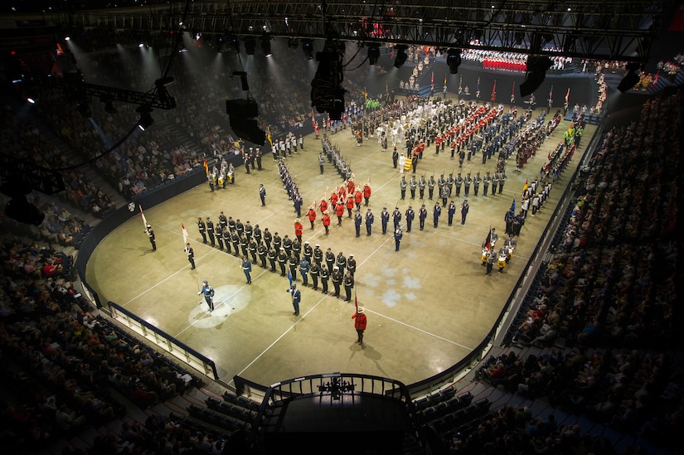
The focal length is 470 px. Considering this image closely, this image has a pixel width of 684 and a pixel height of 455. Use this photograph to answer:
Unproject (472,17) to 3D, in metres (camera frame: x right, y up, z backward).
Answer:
(7.26, 11.71, -26.06)

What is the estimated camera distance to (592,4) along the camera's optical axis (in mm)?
11852

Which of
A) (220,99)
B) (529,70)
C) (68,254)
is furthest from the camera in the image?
(220,99)

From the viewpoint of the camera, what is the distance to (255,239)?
16469 mm

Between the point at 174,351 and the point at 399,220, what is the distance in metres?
8.77

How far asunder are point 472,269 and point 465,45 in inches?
278

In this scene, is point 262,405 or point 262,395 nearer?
point 262,405

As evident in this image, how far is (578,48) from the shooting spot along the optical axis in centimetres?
3397

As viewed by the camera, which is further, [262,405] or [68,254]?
[68,254]

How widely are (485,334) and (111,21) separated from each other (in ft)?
57.7

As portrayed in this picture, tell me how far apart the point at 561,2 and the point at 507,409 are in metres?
10.3

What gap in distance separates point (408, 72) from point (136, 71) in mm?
23699

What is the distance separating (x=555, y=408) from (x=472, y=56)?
34.5m

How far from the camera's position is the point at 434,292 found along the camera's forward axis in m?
14.5

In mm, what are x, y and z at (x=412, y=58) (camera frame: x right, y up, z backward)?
(6389, 15335, -42344)

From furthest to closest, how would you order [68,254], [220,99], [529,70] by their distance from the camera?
[220,99] > [68,254] > [529,70]

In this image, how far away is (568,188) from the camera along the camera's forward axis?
826 inches

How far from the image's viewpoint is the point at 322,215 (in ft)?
64.0

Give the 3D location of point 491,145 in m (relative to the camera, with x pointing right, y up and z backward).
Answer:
(7.95, 4.37, -24.88)

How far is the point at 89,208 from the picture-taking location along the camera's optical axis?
746 inches

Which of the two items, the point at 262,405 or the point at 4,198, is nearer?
the point at 262,405

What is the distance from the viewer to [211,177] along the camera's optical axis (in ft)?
73.8

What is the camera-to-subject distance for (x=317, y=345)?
12414 millimetres
